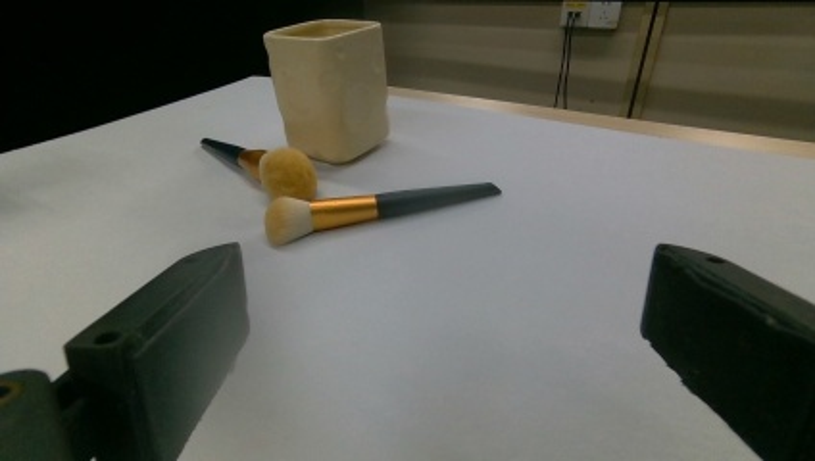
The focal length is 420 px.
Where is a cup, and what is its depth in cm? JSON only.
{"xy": [327, 52], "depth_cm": 31.8}
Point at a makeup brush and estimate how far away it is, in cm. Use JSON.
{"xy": [298, 218], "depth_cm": 27.5}
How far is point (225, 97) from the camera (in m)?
0.59
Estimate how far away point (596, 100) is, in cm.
140.2
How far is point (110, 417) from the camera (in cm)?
5.8
